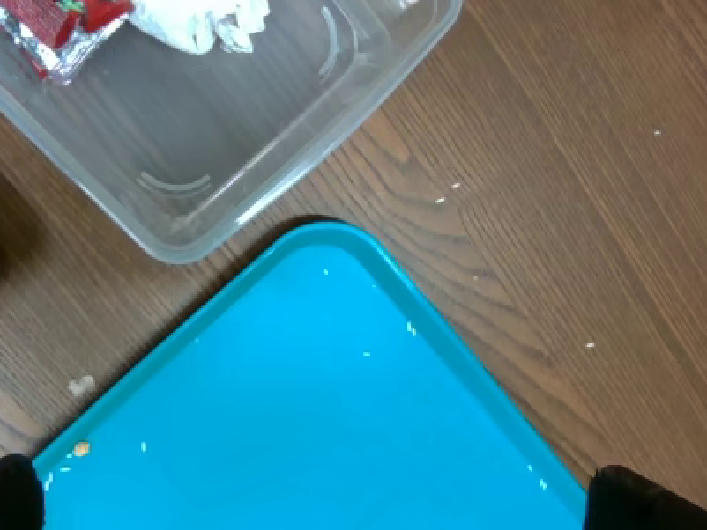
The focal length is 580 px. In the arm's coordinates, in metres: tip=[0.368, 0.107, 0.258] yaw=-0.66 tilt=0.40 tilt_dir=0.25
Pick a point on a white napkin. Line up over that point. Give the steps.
White napkin: pixel (201, 2)
Where the gripper would land: (205, 283)
Gap right in the picture ≈ -0.002 m
Gap up in the picture ≈ 0.144 m
Picture right, in the arm's axes = (cos(yaw), sin(yaw)) = (cos(-0.66), sin(-0.66)) = (0.790, -0.613)
Picture up, in the arm's axes = (-sin(yaw), cos(yaw)) = (0.613, 0.790)
Move = gap right × picture right + gap up × picture up = -0.002 × (0.790, -0.613) + 0.144 × (0.613, 0.790) = (0.087, 0.115) m
Goal = tip + move = (0.368, 0.107) + (0.087, 0.115) = (0.455, 0.222) m
Distance to move = √(0.087² + 0.115²) = 0.144 m
Lined up before the move (within 0.02 m)? 0.144 ≥ 0.02, so no
